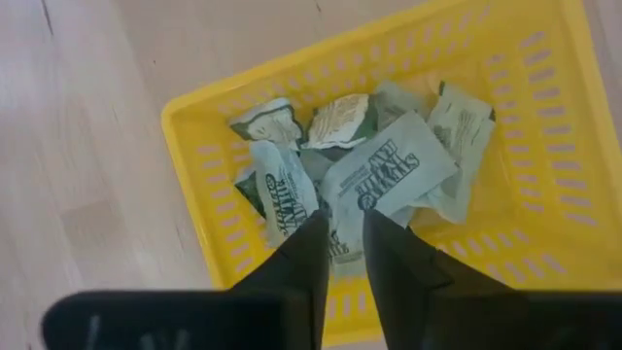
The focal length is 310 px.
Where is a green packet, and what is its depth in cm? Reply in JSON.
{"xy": [268, 122], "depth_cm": 14.9}
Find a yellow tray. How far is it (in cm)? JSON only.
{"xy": [506, 48], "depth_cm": 13.0}
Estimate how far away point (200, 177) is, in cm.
13.5
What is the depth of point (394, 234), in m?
0.08
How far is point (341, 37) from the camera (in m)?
0.11
